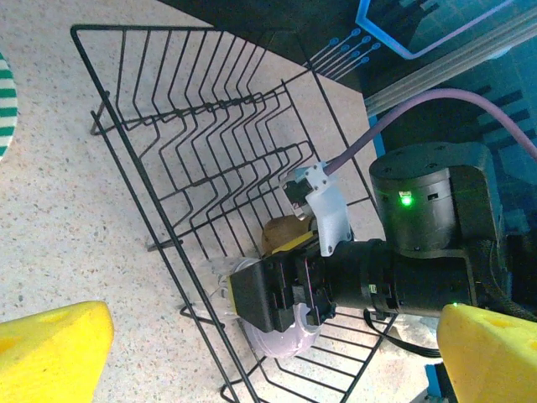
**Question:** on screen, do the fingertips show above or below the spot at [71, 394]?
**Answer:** In the picture, the fingertips are above the spot at [71, 394].

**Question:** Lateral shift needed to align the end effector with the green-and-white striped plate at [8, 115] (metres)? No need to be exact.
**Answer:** That's 0.25 m left.

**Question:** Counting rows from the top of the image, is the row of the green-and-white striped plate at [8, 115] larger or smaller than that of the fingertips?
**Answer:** The row number is smaller for the green-and-white striped plate at [8, 115].

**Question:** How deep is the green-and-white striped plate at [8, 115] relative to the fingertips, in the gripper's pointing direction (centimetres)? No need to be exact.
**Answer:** 23 cm.

